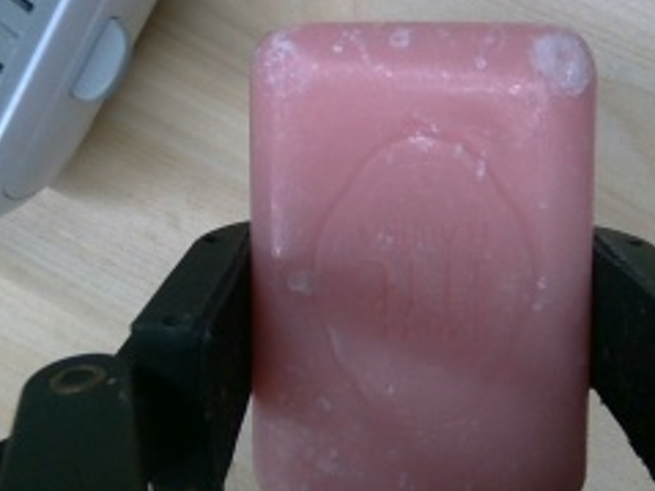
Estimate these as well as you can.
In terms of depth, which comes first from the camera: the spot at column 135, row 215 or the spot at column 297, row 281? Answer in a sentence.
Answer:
I'd say the spot at column 297, row 281.
